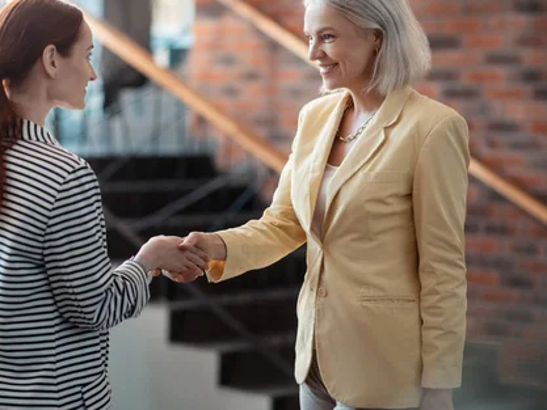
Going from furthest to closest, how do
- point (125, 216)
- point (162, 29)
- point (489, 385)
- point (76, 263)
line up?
point (162, 29)
point (125, 216)
point (489, 385)
point (76, 263)

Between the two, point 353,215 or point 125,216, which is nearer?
point 353,215

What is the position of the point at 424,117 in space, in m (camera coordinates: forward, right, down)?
(2.40, 0.29, -0.17)

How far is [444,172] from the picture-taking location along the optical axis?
7.79 feet

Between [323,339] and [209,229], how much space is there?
350 cm

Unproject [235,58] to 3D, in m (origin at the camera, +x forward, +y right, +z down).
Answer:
(6.52, -0.20, -0.78)

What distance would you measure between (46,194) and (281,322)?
3.51m

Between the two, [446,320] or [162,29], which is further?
[162,29]

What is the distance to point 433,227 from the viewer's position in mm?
2367

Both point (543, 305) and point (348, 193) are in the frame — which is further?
point (543, 305)

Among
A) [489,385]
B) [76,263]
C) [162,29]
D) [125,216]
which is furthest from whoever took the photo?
[162,29]

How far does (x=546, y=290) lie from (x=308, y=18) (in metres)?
3.21

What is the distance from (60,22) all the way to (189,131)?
187 inches

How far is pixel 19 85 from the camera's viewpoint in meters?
2.25

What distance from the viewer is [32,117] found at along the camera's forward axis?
88.8 inches

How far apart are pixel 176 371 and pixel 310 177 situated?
2.73 m

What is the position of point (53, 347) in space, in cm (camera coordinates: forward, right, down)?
(220, -39, 26)

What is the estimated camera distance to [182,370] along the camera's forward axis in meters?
5.11

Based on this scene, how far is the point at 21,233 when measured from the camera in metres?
2.15

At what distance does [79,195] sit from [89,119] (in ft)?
20.6

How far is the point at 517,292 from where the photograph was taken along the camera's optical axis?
18.0 feet

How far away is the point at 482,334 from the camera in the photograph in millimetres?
5365

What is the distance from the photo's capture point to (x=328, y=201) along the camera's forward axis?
2.46 m
